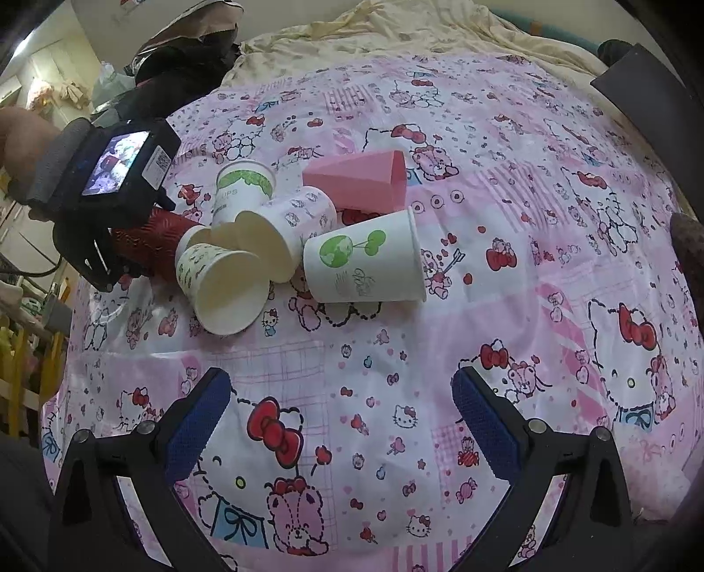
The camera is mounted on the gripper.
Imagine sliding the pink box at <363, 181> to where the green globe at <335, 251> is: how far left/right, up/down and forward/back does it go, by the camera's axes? 2.3 cm to the left, 6.9 cm down, 4.1 cm back
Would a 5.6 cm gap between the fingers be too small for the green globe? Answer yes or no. no
